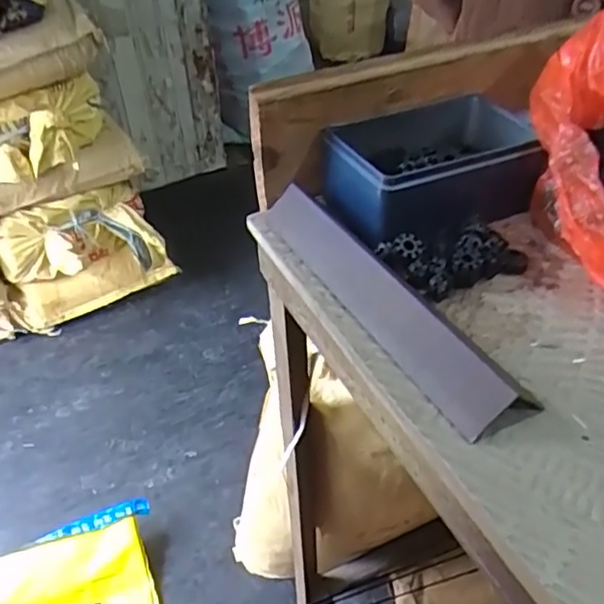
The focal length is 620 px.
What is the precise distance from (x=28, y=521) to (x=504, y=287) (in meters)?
1.121

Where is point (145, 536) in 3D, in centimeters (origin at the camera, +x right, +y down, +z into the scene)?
(-29.6, 44.4, 117.6)

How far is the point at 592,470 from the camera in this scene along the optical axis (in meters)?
0.307

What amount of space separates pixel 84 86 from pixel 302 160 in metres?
1.131

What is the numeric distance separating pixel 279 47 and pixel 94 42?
0.967 m

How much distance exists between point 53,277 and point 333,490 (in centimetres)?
114.6

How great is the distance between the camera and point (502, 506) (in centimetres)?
29.1

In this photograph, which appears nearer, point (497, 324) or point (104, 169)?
point (497, 324)

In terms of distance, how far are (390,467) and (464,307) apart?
0.322 metres

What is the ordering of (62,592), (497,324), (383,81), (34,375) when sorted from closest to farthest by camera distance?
(497,324) → (383,81) → (62,592) → (34,375)

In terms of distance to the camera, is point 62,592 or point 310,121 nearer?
point 310,121

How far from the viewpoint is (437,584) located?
1027 mm

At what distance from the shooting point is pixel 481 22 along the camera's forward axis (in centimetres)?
65.1

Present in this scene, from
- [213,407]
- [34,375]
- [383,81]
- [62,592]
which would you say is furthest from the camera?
[34,375]

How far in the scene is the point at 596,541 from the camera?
10.97 inches

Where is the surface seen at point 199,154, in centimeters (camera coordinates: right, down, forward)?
(-37.1, -53.5, 224.9)

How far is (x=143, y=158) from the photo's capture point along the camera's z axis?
1.521 m

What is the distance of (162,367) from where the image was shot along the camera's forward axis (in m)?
1.528

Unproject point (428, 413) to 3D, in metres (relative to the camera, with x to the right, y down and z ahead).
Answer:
(0.068, 0.060, 0.333)

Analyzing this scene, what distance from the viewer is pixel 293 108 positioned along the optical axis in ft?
1.480

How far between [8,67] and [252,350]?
831 mm

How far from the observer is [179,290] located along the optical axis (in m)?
1.734

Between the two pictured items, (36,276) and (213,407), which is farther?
(36,276)
